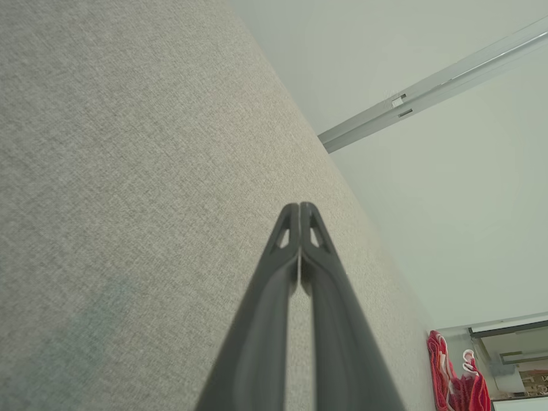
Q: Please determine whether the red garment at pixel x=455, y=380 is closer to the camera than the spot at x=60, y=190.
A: no
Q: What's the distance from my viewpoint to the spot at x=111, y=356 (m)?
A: 0.132 metres
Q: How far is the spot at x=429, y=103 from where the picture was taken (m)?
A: 0.661 metres
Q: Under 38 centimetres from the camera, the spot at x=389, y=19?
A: no
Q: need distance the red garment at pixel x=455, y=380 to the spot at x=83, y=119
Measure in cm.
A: 61.2 centimetres
